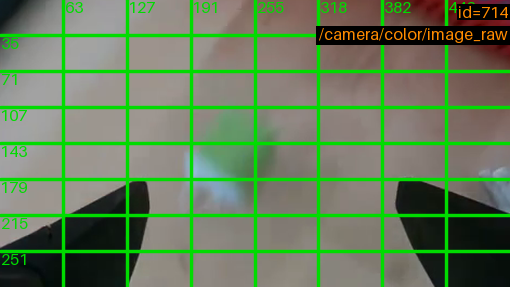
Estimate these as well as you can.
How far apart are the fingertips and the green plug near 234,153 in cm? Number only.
6.6
